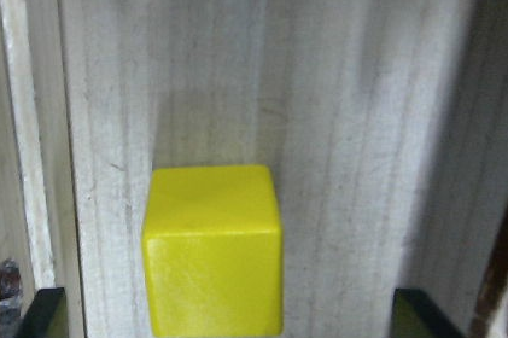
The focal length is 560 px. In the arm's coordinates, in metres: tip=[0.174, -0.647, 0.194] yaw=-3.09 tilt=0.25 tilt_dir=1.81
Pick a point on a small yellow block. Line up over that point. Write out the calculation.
Small yellow block: pixel (212, 226)
Spot straight below the gripper: (201, 132)
Offset right in the picture ≈ 0.000 m
Offset up in the picture ≈ -0.011 m
Picture right, in the arm's axes = (cos(yaw), sin(yaw)) = (cos(-3.09), sin(-3.09)) = (-0.999, -0.052)
Picture up, in the arm's axes = (-sin(yaw), cos(yaw)) = (0.052, -0.999)
Move = offset right · picture right + offset up · picture up = 0.000 · (-0.999, -0.052) + (-0.011) · (0.052, -0.999) = (-0.001, 0.011) m
Goal = tip + move = (0.174, -0.647) + (-0.001, 0.011) = (0.173, -0.636) m
Distance to move = √((-0.001)² + 0.011²) = 0.011 m
Lined up to begin with (within 0.02 m)? 0.011 < 0.02, so yes
